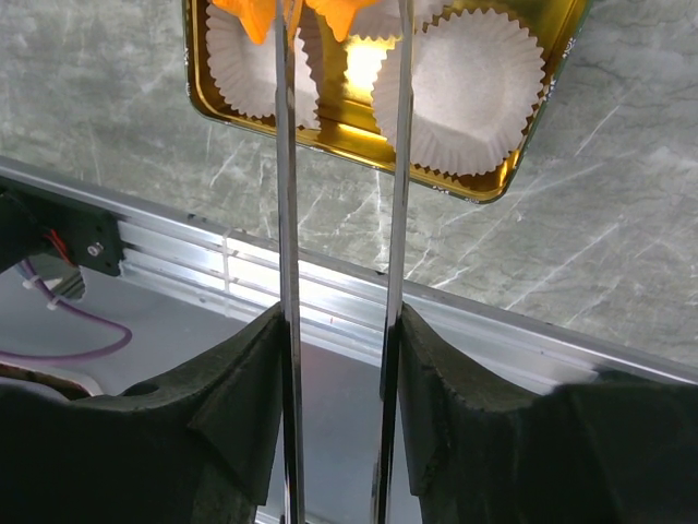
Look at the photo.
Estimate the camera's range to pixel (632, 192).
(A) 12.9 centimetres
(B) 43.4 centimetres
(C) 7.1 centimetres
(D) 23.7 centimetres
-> D
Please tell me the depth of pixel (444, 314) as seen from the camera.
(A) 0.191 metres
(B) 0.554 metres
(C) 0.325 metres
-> C
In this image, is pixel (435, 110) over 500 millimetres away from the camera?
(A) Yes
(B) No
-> B
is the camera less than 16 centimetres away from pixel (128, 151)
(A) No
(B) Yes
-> A
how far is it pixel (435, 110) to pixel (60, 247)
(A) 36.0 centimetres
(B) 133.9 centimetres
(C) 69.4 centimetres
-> A
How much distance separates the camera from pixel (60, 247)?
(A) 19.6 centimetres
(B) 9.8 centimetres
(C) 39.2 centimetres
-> C
